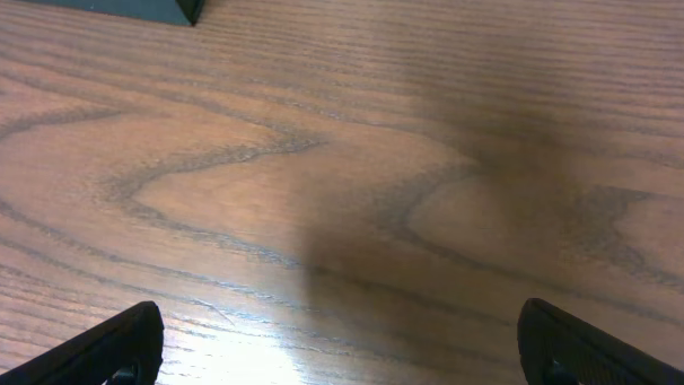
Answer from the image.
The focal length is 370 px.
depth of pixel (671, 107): 18.4 cm
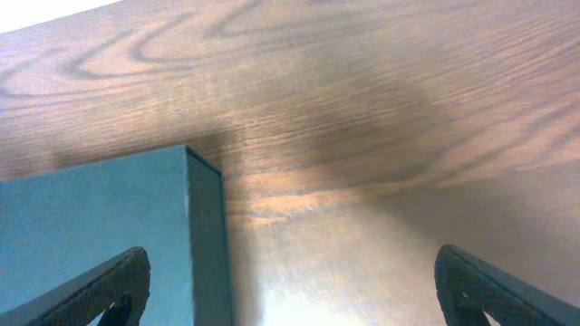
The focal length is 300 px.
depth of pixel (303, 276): 26.2 cm
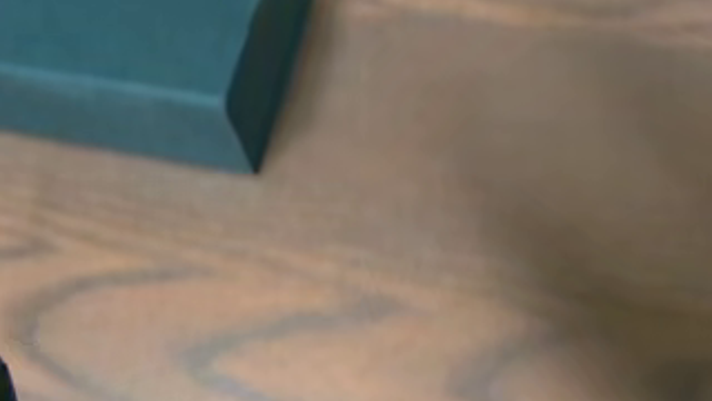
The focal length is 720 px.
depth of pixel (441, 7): 44.2 cm
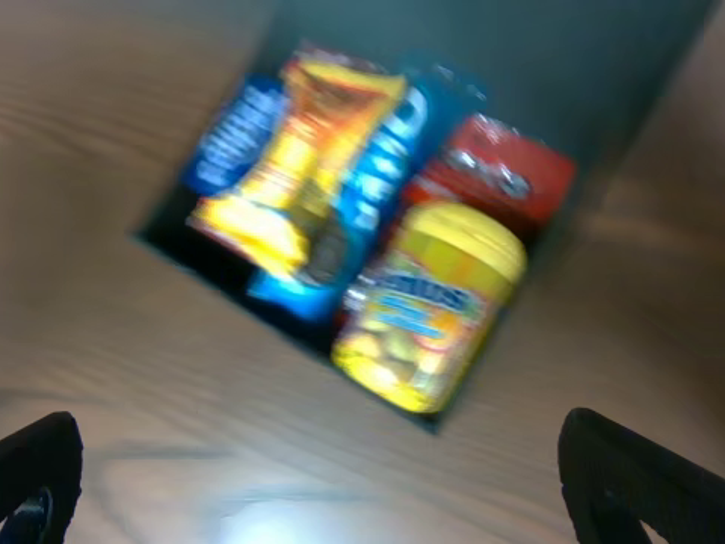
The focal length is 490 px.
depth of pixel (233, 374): 31.6 cm
